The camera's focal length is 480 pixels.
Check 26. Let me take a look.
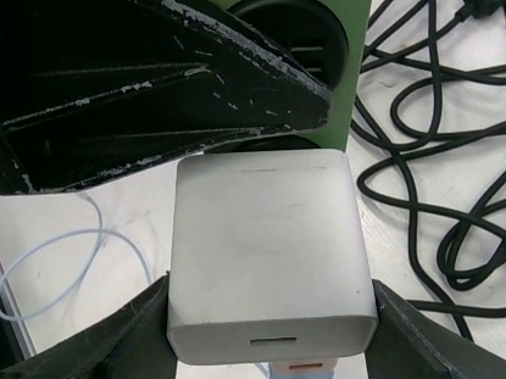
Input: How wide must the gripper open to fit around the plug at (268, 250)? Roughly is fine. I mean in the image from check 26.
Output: about 5cm
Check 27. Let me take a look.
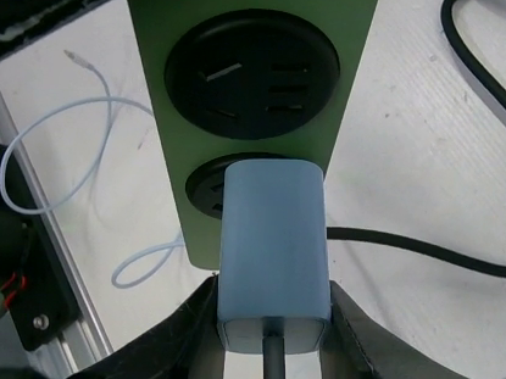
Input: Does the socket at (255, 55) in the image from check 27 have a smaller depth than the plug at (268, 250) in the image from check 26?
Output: yep
